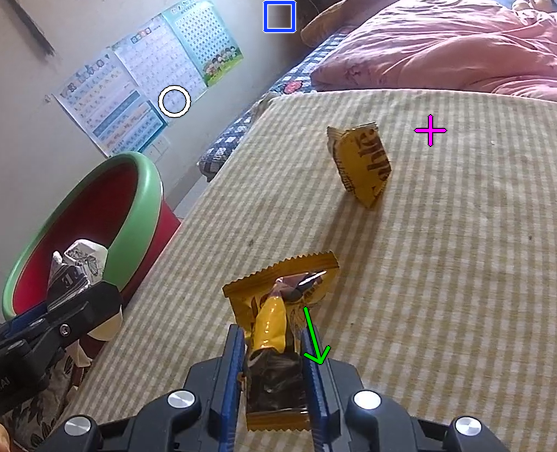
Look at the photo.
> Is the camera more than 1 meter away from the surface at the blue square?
yes
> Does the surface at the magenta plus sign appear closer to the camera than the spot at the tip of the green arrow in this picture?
no
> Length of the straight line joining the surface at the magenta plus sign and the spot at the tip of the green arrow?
roughly 0.26 meters
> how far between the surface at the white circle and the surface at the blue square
roughly 1.26 meters
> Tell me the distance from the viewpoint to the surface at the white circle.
roughly 1.80 meters
